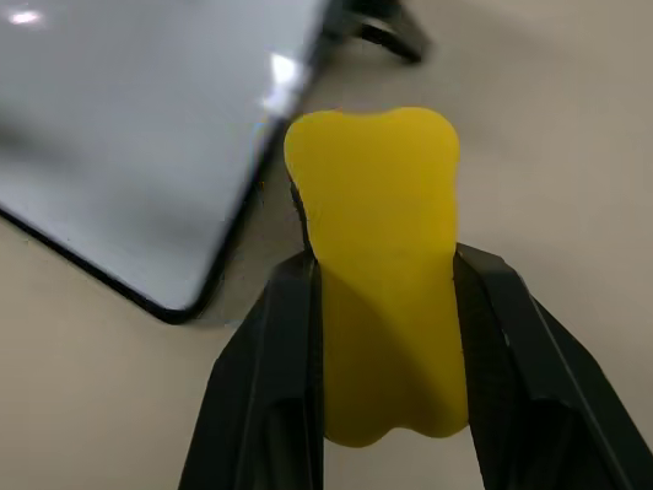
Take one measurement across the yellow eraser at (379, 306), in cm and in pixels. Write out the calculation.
True size ≈ 6.2 cm
Edges: (370, 113), (385, 434)
Size in the image = √((385 - 370)² + (434 - 113)²) = 321 px
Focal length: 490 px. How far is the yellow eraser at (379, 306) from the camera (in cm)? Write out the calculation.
Distance from the camera = focal length × true size / size in the image = 490 × 6.2 / 321 = 9.5 cm
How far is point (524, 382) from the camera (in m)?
0.063
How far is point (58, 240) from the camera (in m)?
0.182
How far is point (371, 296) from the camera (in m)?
0.092
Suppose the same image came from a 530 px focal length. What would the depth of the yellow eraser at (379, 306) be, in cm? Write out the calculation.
Distance from the camera = focal length × true size / size in the image = 530 × 6.2 / 321 = 10.2 cm
